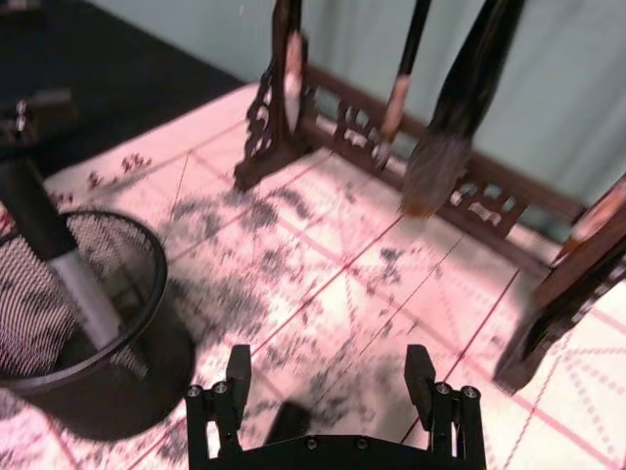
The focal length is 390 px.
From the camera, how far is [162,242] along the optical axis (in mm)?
300

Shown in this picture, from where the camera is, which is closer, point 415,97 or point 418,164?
point 418,164

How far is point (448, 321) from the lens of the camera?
267 mm

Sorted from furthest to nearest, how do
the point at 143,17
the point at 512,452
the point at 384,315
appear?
the point at 143,17 → the point at 384,315 → the point at 512,452

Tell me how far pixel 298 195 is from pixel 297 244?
5.5 cm

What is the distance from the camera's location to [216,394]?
0.440ft

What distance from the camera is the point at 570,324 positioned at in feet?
0.668

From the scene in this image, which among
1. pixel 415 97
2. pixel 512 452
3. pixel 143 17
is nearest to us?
pixel 512 452

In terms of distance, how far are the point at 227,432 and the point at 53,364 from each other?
178mm

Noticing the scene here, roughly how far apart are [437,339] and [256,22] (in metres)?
0.369

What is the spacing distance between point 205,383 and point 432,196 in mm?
175

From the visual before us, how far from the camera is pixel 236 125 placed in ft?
1.313

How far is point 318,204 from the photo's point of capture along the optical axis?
0.335m

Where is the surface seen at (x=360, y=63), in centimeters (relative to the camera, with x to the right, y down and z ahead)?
(4.7, -16.3, 36.4)

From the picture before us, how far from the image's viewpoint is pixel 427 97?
1.105ft

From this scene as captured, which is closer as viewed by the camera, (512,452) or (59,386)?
(59,386)

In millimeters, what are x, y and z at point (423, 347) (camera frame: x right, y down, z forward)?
(46, 46, 159)

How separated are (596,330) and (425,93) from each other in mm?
226

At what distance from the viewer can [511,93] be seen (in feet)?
0.958

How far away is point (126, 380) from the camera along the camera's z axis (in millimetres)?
170

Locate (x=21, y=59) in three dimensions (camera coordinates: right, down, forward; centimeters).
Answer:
(-35.8, -21.8, 47.3)

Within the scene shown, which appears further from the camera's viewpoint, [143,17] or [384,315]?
[143,17]

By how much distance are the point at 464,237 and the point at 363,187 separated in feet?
0.318
